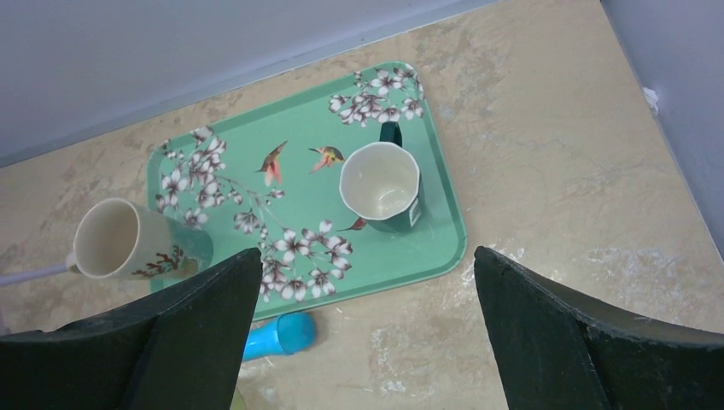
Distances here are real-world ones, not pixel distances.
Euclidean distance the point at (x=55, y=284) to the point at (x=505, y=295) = 740 millimeters
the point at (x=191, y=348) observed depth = 90 millimeters
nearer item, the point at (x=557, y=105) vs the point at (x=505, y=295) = the point at (x=505, y=295)
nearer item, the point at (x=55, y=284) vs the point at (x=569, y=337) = the point at (x=569, y=337)
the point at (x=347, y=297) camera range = 454 millimeters
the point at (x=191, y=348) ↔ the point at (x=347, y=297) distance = 372 millimeters
